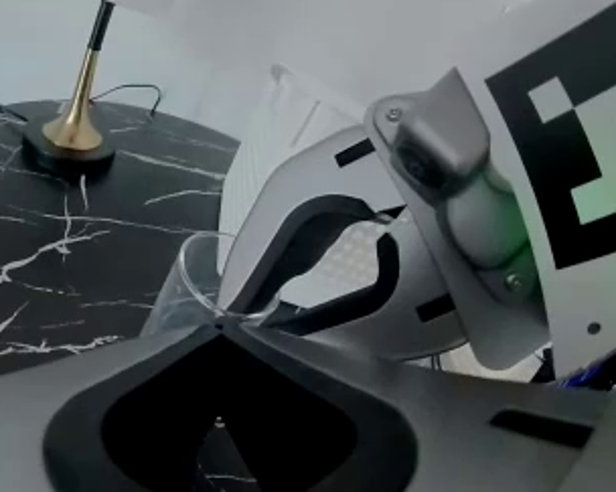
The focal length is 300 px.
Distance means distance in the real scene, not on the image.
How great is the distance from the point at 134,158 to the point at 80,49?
278 mm

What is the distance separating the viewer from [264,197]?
0.448 feet

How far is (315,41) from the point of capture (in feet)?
2.06

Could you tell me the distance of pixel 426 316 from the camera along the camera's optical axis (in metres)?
0.11

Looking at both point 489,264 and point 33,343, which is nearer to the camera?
point 489,264

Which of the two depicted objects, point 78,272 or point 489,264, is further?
point 78,272

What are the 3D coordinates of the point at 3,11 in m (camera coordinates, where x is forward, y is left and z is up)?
(0.251, 0.513, 0.395)

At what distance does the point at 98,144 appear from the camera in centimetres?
32.9

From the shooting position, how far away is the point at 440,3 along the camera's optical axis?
719mm

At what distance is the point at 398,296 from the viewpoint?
0.379ft

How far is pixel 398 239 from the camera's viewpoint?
0.12 meters

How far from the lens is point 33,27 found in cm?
30.4

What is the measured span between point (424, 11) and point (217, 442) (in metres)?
1.01

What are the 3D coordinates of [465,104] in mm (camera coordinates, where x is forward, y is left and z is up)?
(75, -43, 35)

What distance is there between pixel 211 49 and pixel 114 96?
231 millimetres

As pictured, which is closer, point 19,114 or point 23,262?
point 23,262

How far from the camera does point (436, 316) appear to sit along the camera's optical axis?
0.11 metres

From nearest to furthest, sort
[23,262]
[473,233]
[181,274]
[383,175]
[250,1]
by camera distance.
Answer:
1. [473,233]
2. [383,175]
3. [181,274]
4. [23,262]
5. [250,1]

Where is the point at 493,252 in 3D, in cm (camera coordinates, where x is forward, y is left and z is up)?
(9.5, -5.8, -0.4)

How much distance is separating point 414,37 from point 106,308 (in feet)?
3.16

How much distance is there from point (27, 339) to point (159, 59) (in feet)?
1.83

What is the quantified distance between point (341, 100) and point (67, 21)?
518mm

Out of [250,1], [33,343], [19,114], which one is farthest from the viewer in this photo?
[250,1]
